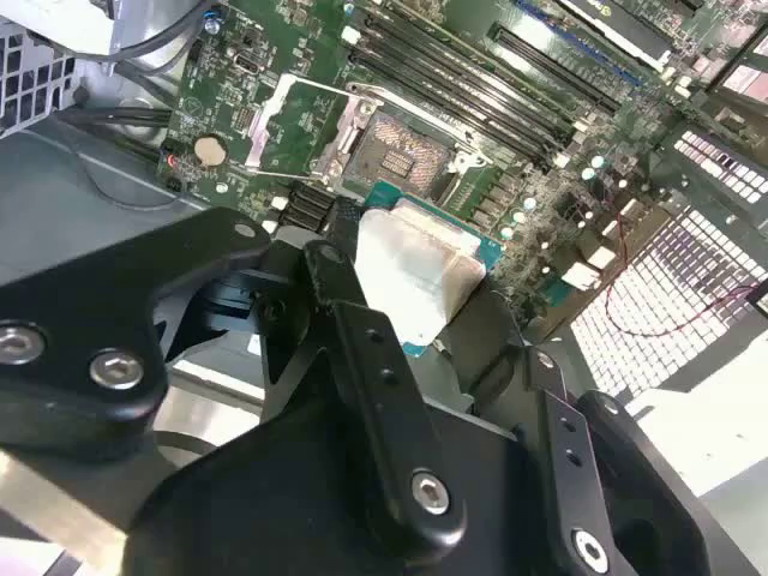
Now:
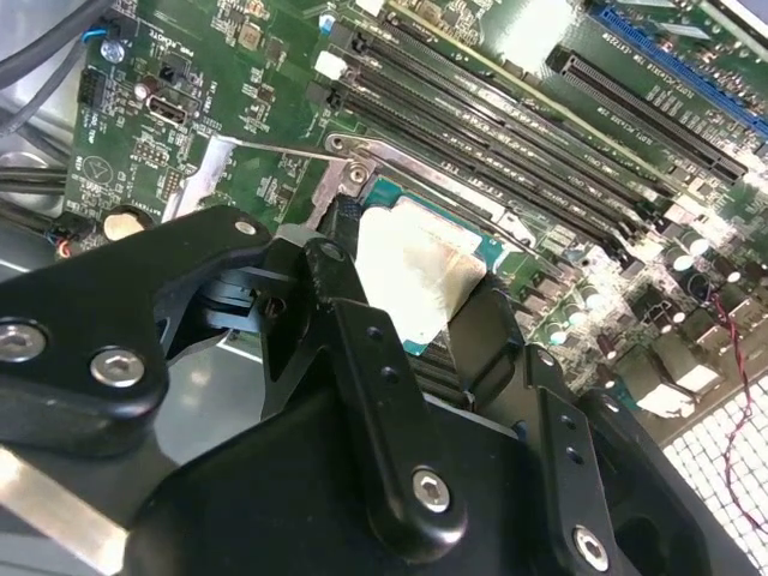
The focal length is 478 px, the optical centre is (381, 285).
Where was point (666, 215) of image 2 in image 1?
[573, 139]
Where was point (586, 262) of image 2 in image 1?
[523, 175]
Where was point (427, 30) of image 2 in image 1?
[410, 13]
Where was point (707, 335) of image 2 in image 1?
[608, 229]
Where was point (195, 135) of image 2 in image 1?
[260, 82]
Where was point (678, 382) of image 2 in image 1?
[589, 261]
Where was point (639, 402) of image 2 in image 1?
[563, 277]
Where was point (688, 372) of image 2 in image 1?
[595, 252]
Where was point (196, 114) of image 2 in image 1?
[261, 68]
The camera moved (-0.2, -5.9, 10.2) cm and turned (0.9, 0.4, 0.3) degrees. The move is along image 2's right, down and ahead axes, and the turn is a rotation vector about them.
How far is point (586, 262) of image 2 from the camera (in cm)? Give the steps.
In image 1: (523, 175)
Lens distortion: small
Corrected for the turn = (523, 175) rotated by (-0.9, -0.4, -0.3) degrees = (518, 182)
Shift in y = 182 − 262 = -80 px
Pixels from centre = 182 − 285 = -103 px
Depth = (focal length × move down − pixels from centre × move ahead) ÷ shift = (478 × (-5.9) − (-103) × 10.2) ÷ (-80) = (-2820.2 − (-1050.6)) ÷ (-80) = -1769.6 ÷ (-80) = 22.1 cm
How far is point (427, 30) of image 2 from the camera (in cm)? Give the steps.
In image 1: (410, 13)
Lens distortion: small
Corrected for the turn = (410, 13) rotated by (-0.9, -0.4, -0.3) degrees = (405, 23)
Shift in x = 405 − 427 = -22 px
Pixels from centre = 405 − 381 = 24 px
Depth = (focal length × move right − pixels from centre × move ahead) ÷ shift = (478 × (-0.2) − 24 × 10.2) ÷ (-22) = (-95.6 − 244.8) ÷ (-22) = -340.4 ÷ (-22) = 15.5 cm
